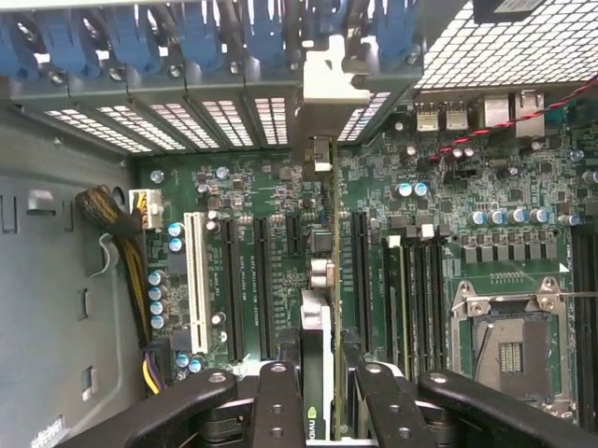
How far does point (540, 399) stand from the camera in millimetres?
236

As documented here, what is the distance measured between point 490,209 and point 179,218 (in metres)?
0.20

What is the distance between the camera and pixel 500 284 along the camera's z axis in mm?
236

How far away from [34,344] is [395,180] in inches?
8.07

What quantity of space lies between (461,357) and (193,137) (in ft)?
0.69

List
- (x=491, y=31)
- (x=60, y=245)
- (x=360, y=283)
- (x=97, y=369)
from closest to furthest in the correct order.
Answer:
(x=491, y=31) → (x=60, y=245) → (x=97, y=369) → (x=360, y=283)

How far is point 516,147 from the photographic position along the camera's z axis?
236 mm

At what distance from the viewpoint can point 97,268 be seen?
0.19m

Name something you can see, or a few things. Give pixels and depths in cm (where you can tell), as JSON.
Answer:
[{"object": "gpu", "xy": [317, 358]}, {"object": "CPU socket", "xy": [509, 346], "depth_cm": 23.6}, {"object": "motherboard", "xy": [448, 187], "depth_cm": 23.6}, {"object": "blue slot latches", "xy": [201, 38], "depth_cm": 11.2}]

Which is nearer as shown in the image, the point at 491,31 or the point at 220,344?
the point at 491,31

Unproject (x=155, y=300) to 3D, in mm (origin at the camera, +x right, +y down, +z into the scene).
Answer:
(-89, 45, 228)

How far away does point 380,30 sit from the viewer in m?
0.11

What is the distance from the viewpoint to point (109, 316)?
199mm

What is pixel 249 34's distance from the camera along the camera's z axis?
112 mm

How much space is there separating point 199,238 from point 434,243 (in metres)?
0.14

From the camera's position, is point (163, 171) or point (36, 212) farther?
point (163, 171)

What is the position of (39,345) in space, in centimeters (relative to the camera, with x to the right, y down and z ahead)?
(-10.3, 4.7, 14.6)

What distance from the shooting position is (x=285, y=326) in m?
0.23
